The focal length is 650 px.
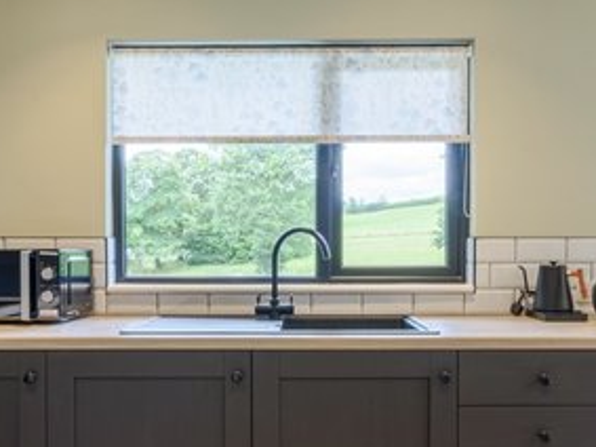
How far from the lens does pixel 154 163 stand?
2.68 metres

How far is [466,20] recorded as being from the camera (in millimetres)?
2626

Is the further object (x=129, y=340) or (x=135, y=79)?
(x=135, y=79)

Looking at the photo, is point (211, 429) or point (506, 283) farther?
point (506, 283)

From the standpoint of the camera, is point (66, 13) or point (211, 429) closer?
point (211, 429)

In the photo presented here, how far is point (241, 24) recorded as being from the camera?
2600 millimetres

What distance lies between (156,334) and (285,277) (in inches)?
30.3

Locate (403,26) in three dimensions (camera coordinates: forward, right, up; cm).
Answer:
(262, 41, 77)

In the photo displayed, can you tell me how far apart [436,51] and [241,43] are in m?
0.79

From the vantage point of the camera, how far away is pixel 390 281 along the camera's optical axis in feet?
8.70

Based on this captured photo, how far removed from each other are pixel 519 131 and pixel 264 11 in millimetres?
1116

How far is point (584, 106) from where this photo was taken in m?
2.62

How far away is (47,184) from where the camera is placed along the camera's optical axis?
2548 mm

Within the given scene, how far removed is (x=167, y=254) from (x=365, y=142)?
0.93 m

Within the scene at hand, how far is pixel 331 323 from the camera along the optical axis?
7.92ft

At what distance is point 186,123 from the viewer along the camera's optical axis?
2.61 meters

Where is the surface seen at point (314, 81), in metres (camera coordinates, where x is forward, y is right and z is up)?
(2.63, 0.06, 0.56)

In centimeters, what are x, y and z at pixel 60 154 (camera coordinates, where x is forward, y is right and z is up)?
(255, -95, 27)

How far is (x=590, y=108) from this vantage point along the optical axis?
2.62 m

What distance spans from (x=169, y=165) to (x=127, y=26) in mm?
567

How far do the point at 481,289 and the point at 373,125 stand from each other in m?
0.78
